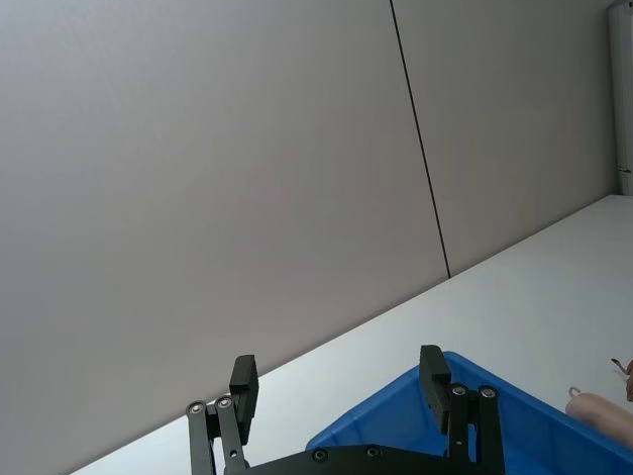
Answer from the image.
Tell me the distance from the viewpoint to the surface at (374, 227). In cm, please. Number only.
61.2
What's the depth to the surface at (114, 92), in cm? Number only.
44.9
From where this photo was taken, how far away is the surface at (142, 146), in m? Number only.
0.469
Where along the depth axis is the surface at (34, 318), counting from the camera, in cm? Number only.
45.3
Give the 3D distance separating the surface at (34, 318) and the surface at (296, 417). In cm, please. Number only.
32.4
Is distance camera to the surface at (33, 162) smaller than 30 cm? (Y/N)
N.
